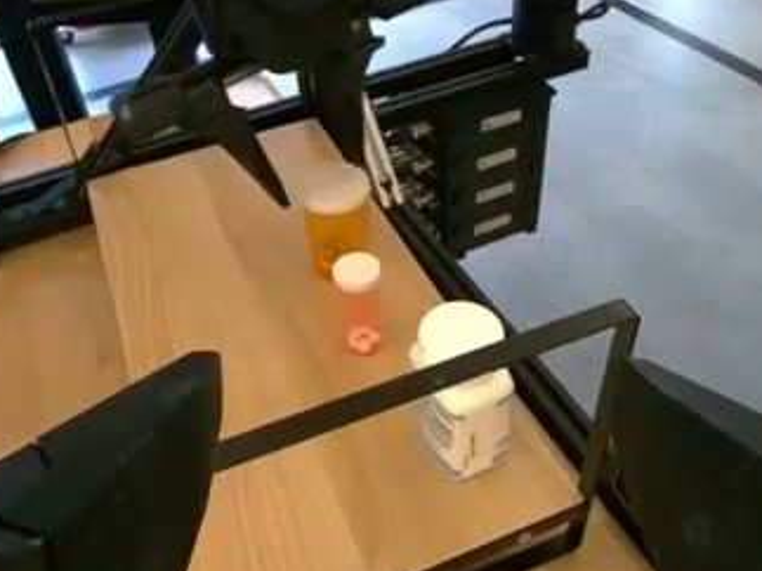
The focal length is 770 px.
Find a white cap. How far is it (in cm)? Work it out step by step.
Position in the image: (338, 180)
Opposite edges: (303, 188), (369, 188)
Size in pixels = 369 - 303 = 66 px
Real size ~ 4.2 cm
Depth = focal length * real size / size in pixels = 770 * 4.2 / 66 = 49.0 cm
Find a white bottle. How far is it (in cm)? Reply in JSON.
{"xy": [465, 414], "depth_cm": 35.4}
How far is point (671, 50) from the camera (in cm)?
248.2
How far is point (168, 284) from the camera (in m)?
0.519
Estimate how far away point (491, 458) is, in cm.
38.7
